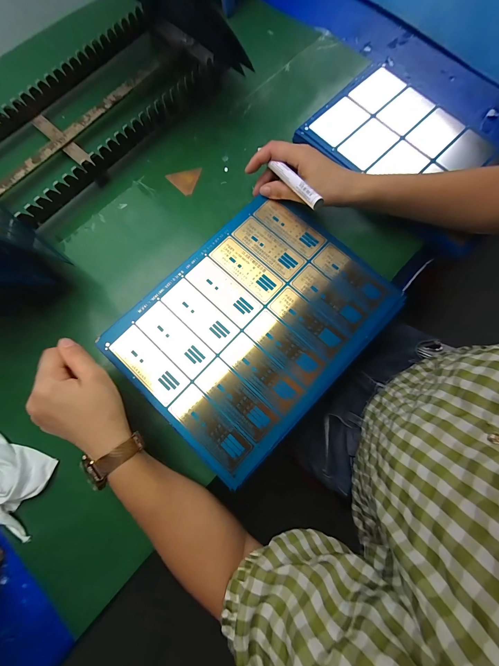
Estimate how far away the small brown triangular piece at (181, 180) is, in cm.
38.4
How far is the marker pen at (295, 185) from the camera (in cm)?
29.9
